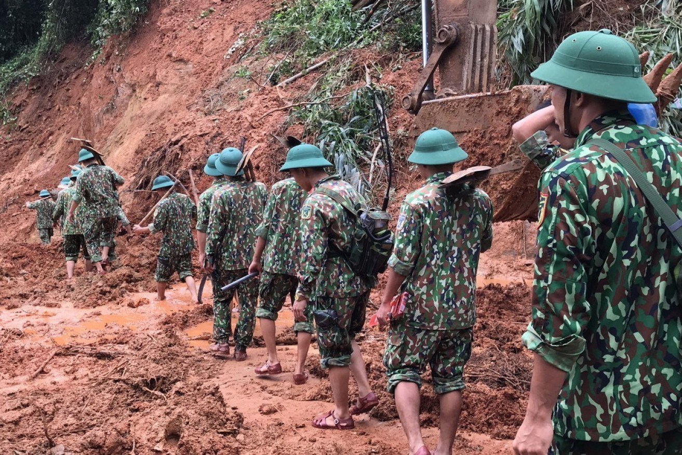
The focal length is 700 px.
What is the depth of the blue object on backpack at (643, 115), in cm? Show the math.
Edge pixels: (628, 104), (658, 127)
Physical size: about 13.7 cm
Size in pixels = sqrt((658 - 628)^2 + (127 - 104)^2) = 38 px
Depth = focal length * physical size / size in pixels = 700 * 13.7 / 38 = 252.4 cm
